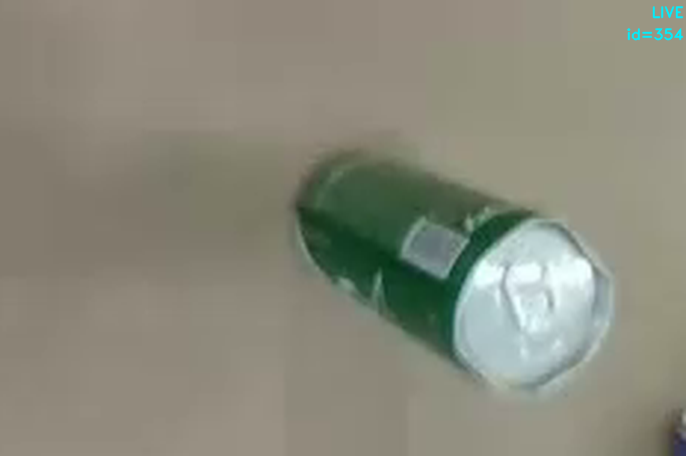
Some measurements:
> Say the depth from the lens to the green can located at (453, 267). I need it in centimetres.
Estimated at 29.5 centimeters.
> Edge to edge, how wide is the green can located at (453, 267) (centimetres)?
4.7 centimeters, roughly.
